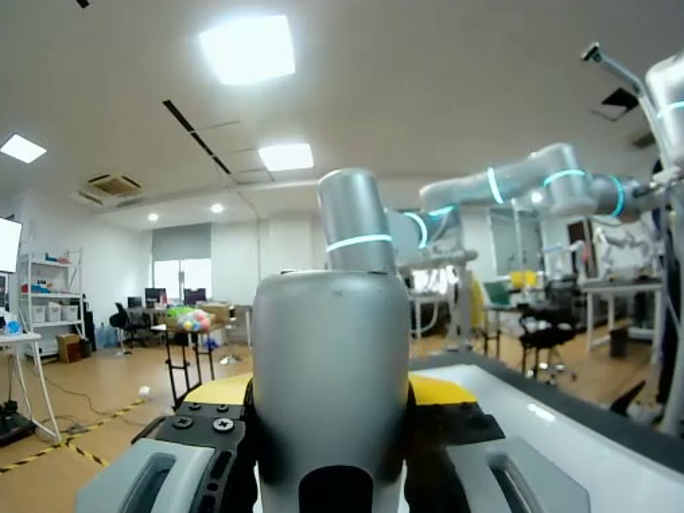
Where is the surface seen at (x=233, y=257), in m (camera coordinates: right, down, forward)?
(-1.985, 0.027, 4.975)

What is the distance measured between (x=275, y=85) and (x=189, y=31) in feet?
2.982

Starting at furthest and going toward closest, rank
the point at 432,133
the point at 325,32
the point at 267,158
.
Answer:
the point at 267,158
the point at 432,133
the point at 325,32

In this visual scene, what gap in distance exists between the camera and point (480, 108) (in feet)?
7.836

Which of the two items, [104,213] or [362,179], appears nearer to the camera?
[362,179]

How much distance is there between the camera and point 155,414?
1.714 metres

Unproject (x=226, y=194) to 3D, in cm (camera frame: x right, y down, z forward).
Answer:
(-177.9, -96.0, 409.8)

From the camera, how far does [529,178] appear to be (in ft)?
2.000

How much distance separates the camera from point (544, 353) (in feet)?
7.998

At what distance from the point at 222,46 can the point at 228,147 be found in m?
1.609

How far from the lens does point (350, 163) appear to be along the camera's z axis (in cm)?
368.7

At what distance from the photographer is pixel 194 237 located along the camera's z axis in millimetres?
4996

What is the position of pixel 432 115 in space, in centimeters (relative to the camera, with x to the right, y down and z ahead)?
(94.6, -145.8, 258.7)

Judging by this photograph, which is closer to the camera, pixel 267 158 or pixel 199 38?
pixel 199 38

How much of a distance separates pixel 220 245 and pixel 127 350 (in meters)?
2.650

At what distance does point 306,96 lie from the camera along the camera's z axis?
2.210 m

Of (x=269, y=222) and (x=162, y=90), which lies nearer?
(x=162, y=90)

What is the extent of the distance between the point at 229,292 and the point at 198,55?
4.148 meters

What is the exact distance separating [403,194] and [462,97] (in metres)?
2.637

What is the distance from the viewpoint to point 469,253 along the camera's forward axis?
2.043 metres

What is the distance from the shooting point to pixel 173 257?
16.163ft

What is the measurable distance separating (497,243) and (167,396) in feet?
18.042

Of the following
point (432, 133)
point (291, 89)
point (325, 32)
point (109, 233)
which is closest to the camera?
point (325, 32)
